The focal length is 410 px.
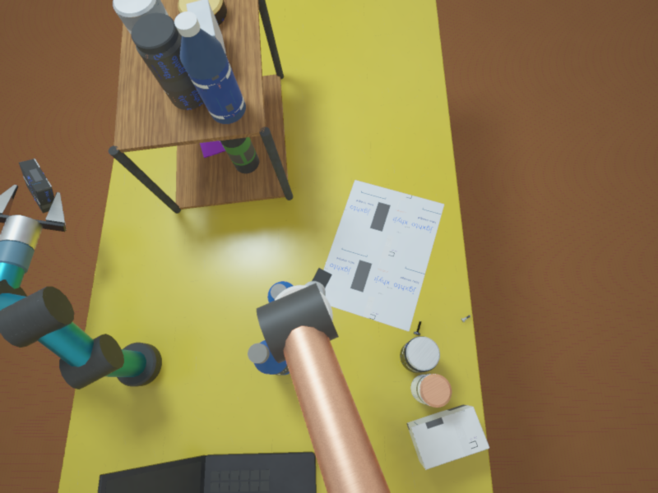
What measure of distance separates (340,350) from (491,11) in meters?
2.15

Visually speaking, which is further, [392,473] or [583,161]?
[583,161]

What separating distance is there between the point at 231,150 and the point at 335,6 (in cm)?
56.3

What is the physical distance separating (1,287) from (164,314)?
0.959 ft

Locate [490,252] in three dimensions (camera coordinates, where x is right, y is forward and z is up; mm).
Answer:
(699, 1792, -27)

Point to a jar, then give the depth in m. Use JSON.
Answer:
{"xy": [419, 355], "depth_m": 0.729}

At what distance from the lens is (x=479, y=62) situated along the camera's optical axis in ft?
6.87

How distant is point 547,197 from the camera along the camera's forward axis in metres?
1.85

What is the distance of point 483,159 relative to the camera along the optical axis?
192.9cm

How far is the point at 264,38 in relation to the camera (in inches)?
43.85

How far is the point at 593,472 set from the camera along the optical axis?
4.975 ft

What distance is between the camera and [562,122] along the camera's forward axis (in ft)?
6.43

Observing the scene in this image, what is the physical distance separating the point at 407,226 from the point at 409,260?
7.8 centimetres

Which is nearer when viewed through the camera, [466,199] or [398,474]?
[398,474]

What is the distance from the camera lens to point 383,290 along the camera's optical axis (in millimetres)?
883

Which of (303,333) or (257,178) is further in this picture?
(257,178)

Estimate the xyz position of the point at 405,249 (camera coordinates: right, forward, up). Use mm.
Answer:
(167, 907, -6)

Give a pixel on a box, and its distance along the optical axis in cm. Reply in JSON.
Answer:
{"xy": [37, 184], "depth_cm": 78.8}

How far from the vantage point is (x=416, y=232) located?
36.13 inches
